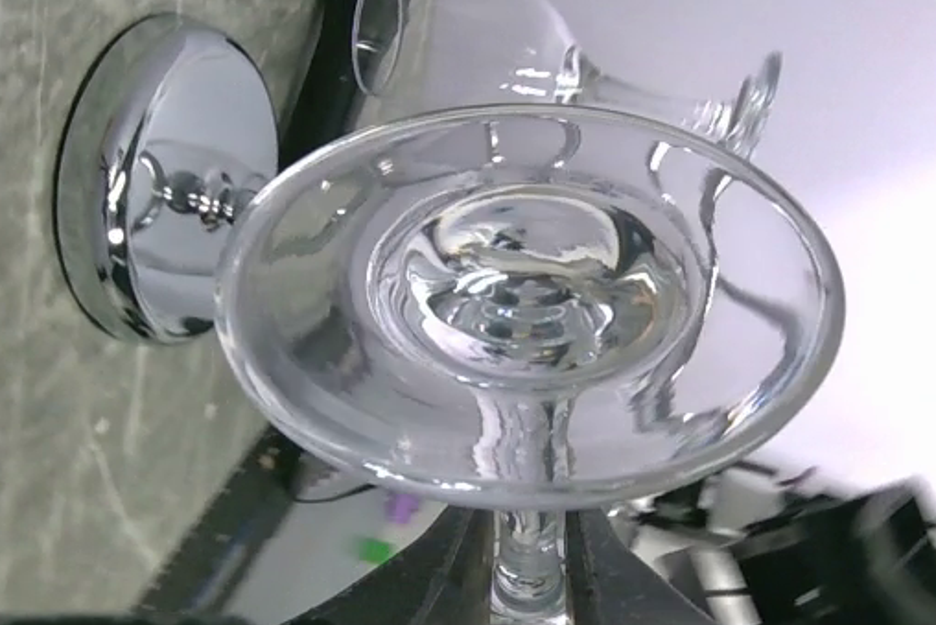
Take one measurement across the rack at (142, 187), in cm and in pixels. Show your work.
Actual size: about 13.7 cm
Opposite edges: (95, 324), (218, 31)
Apparent size = sqrt((218 - 95)^2 + (324 - 31)^2) = 318 px
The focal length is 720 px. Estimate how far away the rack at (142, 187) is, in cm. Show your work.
Distance from the camera = focal length * actual size / apparent size = 720 * 13.7 / 318 = 31.0 cm
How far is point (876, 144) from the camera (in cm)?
74.1
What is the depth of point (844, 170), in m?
0.763
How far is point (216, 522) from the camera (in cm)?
49.4
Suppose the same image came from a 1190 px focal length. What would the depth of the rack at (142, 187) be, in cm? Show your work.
Distance from the camera = focal length * actual size / apparent size = 1190 * 13.7 / 318 = 51.3 cm
